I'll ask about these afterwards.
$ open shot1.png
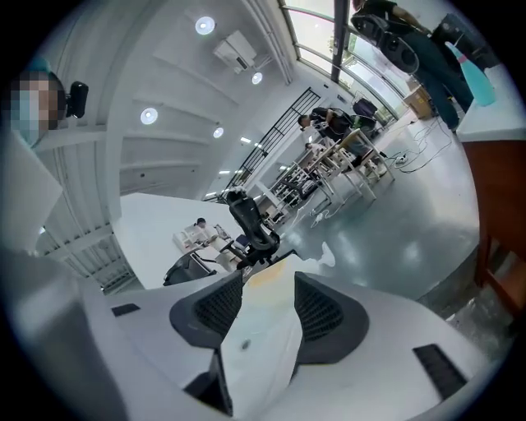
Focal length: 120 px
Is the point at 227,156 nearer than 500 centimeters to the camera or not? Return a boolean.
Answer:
false
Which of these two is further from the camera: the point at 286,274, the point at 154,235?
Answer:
the point at 154,235
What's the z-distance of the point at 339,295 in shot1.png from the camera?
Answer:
~6 centimeters
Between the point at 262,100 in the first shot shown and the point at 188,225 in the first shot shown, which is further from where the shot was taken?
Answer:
the point at 262,100 in the first shot shown
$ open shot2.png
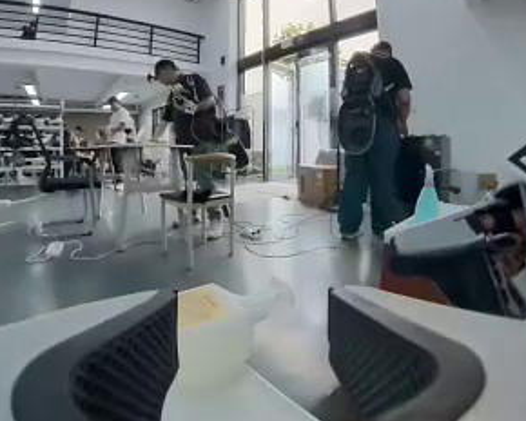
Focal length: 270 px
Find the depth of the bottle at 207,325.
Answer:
~29 centimeters
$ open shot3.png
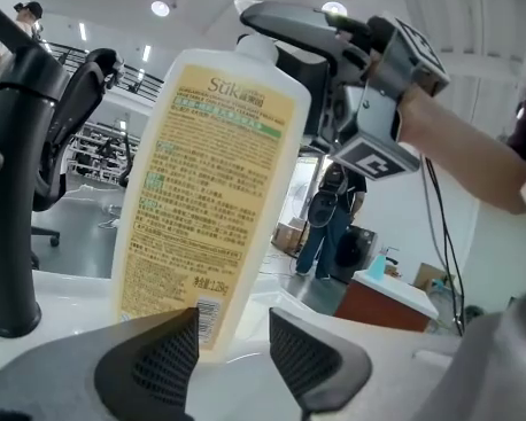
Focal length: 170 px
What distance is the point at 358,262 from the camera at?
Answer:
~243 centimeters
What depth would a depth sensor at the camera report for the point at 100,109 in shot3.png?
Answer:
~366 centimeters
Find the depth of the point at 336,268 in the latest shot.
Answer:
~262 centimeters
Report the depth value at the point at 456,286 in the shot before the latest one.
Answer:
~23 centimeters
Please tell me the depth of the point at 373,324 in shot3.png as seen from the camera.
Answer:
~64 centimeters
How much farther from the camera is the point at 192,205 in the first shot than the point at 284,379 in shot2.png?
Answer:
285 centimeters
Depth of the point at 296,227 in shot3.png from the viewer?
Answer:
~372 centimeters
